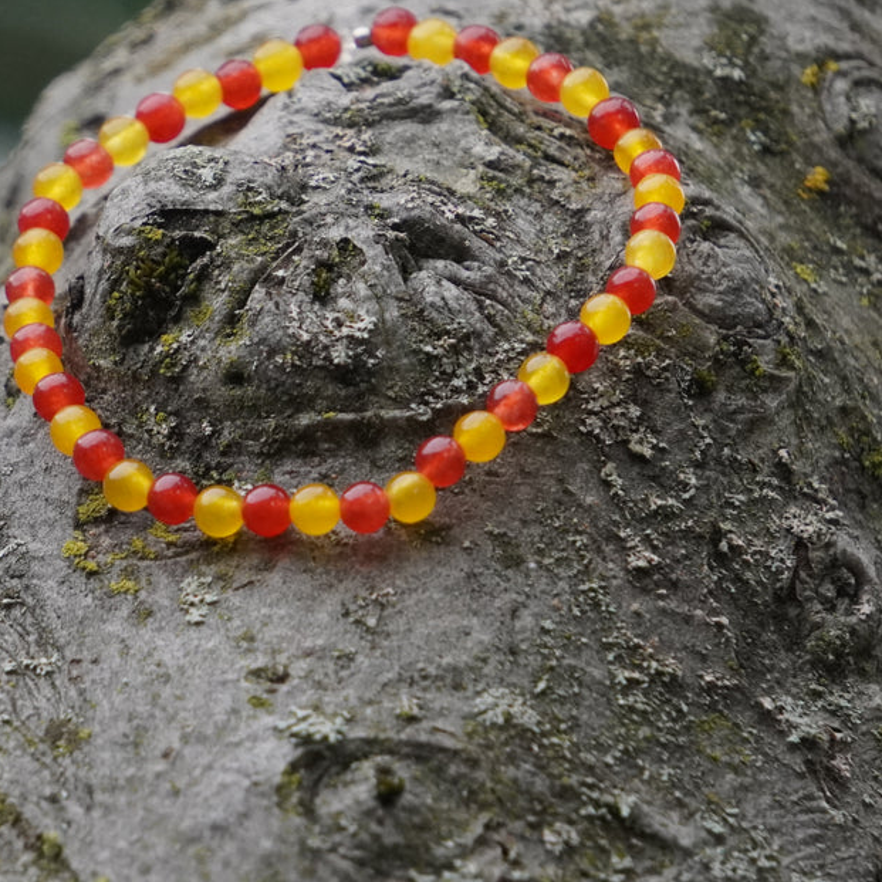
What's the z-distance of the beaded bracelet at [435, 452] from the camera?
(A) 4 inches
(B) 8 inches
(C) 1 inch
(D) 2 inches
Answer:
B
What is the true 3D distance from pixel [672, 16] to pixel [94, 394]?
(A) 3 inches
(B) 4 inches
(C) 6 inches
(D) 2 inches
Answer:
A
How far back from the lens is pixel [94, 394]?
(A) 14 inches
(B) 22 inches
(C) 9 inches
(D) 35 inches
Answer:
C
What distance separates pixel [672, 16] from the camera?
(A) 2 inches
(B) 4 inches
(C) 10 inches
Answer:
C
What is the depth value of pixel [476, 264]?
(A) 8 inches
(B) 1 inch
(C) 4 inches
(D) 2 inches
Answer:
A
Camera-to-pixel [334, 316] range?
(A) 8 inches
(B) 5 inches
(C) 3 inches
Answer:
A
